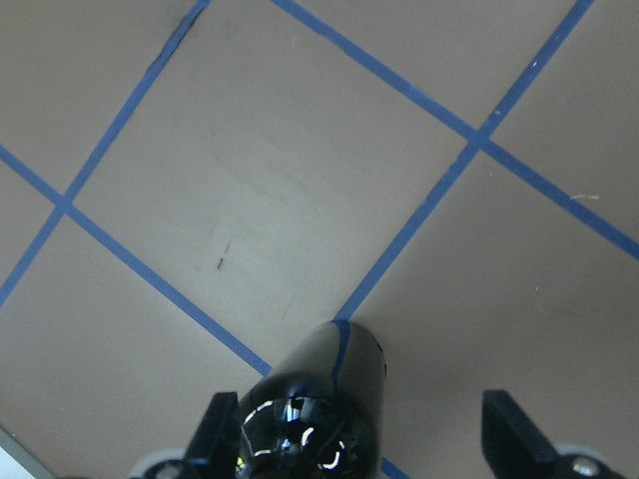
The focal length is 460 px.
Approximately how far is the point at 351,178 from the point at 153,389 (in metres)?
0.237

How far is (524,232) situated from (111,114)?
34.1 cm

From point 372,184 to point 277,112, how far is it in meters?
0.095

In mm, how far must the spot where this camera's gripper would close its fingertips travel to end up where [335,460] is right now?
42

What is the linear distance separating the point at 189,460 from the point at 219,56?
0.331 metres

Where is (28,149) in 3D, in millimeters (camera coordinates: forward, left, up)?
(394, 253, 77)

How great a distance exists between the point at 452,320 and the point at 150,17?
13.49 inches

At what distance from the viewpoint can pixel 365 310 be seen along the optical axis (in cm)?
35.5

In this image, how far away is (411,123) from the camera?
1.148ft

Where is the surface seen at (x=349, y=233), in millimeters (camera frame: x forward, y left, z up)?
(357, -20, 5)

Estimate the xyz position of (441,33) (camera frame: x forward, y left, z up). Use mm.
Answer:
(346, -88, 154)

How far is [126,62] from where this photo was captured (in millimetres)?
381

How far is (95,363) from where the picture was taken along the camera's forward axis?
38.7 cm

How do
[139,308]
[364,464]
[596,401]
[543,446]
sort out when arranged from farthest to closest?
[139,308] → [596,401] → [364,464] → [543,446]

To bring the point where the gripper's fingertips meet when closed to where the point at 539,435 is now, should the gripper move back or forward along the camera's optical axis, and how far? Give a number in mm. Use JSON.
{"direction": "back", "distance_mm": 41}

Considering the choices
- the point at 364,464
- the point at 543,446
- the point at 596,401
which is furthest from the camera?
the point at 596,401

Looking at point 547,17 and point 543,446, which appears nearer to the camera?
point 543,446

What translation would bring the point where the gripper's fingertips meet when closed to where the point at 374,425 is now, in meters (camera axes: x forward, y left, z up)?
(0.052, -0.012, -0.027)

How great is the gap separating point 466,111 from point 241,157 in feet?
0.580

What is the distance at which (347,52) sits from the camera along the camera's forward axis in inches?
14.02

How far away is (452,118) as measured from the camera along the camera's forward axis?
346 millimetres

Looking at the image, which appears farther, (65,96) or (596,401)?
(65,96)

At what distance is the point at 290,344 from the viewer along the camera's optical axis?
364mm

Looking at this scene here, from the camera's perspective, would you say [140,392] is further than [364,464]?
Yes

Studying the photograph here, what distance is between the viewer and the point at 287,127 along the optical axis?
0.363 metres

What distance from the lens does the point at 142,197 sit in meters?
0.380

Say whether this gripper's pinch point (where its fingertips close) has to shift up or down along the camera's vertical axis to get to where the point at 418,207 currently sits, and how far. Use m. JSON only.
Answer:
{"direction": "up", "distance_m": 0.083}
